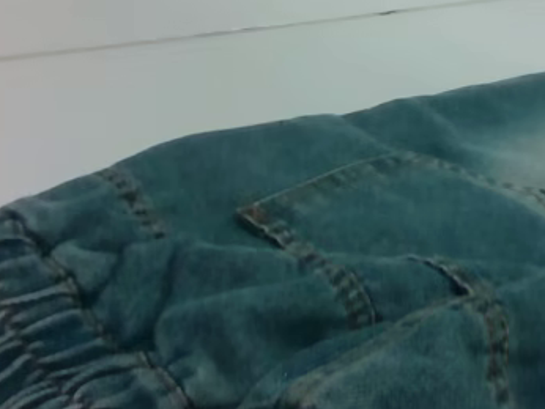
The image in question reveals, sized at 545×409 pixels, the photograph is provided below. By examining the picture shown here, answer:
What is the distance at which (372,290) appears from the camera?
307 millimetres

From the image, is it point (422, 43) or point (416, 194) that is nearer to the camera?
point (416, 194)

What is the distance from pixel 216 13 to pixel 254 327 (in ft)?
1.046

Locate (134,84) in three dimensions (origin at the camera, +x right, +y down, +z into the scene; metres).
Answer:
(-0.066, -0.058, 0.467)

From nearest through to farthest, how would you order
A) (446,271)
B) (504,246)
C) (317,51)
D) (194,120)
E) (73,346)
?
(73,346), (446,271), (504,246), (194,120), (317,51)

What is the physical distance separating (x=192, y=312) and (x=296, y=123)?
147 millimetres

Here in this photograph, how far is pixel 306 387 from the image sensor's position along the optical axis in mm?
263

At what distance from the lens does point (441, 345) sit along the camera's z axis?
0.285 m

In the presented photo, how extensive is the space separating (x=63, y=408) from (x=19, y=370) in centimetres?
1.9

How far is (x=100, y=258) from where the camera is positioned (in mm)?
312

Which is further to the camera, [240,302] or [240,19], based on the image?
[240,19]

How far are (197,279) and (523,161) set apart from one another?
0.656ft

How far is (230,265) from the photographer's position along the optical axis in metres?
0.318

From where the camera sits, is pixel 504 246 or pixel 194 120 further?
pixel 194 120

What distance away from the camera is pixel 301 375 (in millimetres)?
272

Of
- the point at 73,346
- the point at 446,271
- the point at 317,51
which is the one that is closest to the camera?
the point at 73,346

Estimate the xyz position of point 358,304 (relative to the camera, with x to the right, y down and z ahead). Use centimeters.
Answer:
(2.7, 3.2, 30.2)

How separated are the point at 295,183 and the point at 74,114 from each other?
11.0 centimetres

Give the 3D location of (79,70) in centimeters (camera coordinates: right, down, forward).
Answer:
(-9.4, -6.6, 47.1)

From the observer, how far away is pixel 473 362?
0.282m

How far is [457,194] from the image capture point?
40.3cm

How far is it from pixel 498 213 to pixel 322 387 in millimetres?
162

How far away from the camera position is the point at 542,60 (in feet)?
1.935
